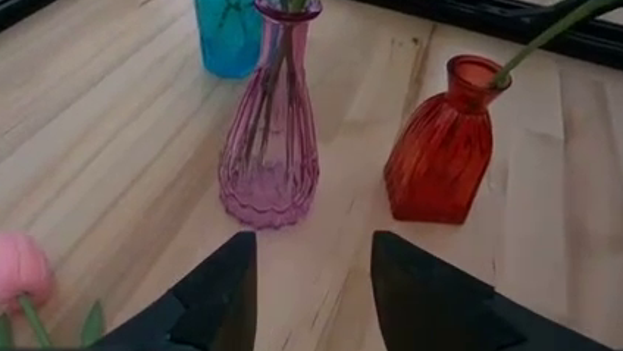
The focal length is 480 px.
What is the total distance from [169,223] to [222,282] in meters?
0.245

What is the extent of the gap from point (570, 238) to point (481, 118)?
0.129 meters

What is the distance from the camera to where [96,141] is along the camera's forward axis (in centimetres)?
35.2

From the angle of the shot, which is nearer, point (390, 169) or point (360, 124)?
point (390, 169)

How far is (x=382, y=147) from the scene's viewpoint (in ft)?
1.294

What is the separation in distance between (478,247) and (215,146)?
0.204 m

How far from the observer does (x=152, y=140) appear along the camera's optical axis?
1.187ft

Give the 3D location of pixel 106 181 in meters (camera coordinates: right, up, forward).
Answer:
(-0.145, -0.004, 0.326)

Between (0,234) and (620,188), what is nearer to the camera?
(0,234)

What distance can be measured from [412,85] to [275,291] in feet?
0.869

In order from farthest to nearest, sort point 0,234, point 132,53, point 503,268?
1. point 132,53
2. point 503,268
3. point 0,234

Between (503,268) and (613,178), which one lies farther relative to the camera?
(613,178)

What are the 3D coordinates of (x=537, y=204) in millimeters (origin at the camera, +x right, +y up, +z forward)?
(169, -22, 371)

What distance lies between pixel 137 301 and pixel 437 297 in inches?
9.14

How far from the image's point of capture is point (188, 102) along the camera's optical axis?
0.400m

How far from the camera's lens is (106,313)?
25.9 cm

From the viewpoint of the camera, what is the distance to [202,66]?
44.0cm

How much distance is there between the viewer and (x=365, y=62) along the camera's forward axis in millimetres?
485

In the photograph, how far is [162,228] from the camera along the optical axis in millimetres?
305

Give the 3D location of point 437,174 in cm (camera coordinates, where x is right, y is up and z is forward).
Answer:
(8.0, 0.1, 31.3)

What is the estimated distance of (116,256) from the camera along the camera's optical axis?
28.6 cm

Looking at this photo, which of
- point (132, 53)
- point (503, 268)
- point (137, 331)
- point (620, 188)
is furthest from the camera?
point (132, 53)

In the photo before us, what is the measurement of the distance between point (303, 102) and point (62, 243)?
6.83 inches
